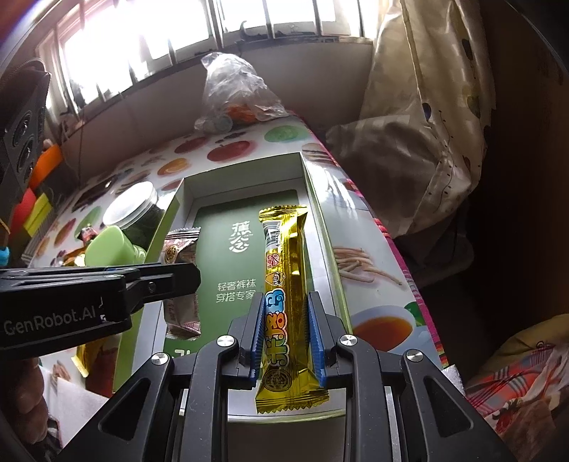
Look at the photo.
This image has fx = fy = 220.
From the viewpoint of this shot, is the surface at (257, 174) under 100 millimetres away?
No.
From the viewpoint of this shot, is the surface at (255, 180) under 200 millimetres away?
No.
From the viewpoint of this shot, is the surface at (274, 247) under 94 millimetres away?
No.
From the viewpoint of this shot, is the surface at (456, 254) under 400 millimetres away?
No.
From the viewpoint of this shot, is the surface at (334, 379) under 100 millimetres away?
Yes.
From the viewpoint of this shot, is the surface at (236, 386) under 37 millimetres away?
No.
